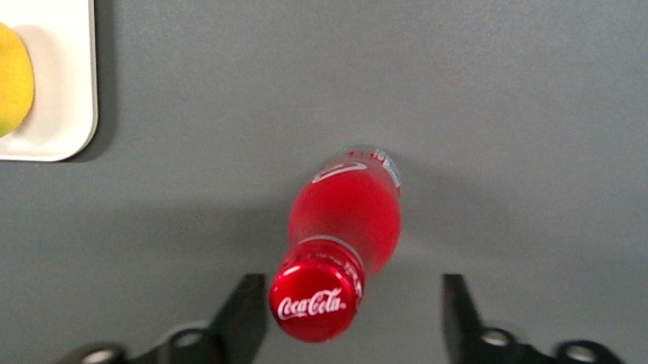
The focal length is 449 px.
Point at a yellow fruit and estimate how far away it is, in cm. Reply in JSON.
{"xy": [11, 81], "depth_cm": 28.5}
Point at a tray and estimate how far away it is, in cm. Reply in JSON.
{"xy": [52, 11], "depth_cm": 30.3}
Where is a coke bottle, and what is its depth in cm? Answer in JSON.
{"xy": [342, 238], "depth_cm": 15.7}
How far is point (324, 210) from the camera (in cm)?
17.9
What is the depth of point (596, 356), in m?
0.09
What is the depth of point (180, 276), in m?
0.32
